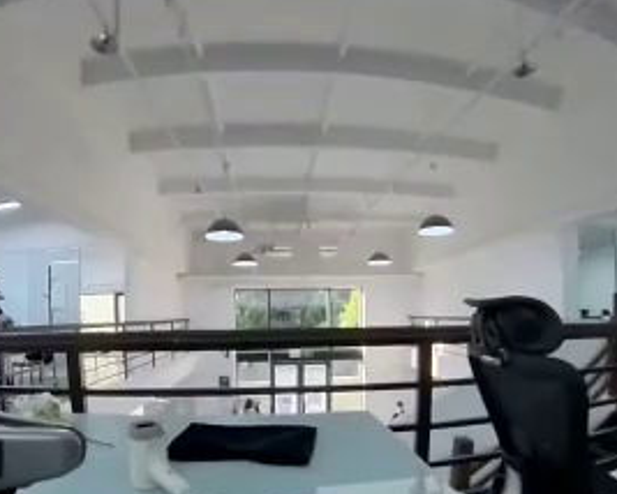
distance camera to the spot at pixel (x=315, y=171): 6.0 m
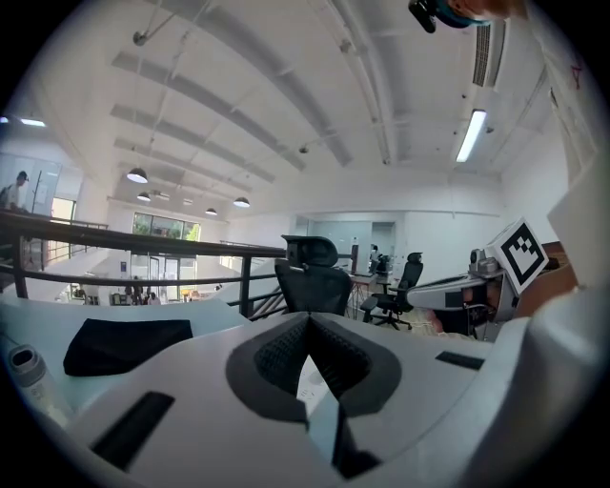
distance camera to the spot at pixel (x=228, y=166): 4.1 m
